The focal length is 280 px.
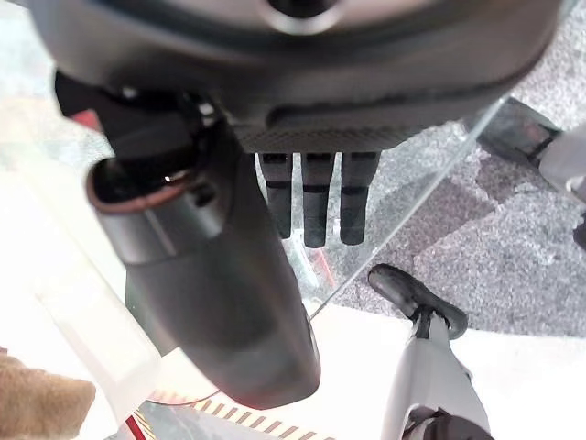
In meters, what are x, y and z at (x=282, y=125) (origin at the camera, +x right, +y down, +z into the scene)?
(-0.002, -0.024, 0.064)

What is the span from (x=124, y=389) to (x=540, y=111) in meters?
0.737

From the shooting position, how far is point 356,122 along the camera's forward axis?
0.202 ft

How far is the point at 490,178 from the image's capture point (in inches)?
20.20

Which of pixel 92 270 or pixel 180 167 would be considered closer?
pixel 180 167

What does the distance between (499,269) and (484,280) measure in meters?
0.033

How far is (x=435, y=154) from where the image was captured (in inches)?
20.74

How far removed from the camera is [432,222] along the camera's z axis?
1.857 feet

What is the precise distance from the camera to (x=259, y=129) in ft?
0.223

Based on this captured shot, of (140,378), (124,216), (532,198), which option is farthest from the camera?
(532,198)

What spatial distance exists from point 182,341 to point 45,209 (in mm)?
398

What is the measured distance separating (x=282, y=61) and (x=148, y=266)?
0.054 m

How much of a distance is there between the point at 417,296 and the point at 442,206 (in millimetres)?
192

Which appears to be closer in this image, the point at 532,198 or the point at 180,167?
the point at 180,167

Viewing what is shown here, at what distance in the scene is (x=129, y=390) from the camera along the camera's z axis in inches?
12.59

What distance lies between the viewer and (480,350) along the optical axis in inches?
23.94

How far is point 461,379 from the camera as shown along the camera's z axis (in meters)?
0.346

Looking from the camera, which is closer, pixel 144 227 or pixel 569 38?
pixel 144 227

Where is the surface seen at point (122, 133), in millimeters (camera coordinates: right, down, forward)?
(-35, -19, 57)

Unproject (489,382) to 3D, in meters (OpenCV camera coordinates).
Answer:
(0.447, 0.352, 0.619)

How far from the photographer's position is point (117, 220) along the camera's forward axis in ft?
0.198

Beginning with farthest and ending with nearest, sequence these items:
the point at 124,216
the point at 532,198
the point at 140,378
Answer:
the point at 532,198
the point at 140,378
the point at 124,216

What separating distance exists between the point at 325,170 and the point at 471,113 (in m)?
0.076
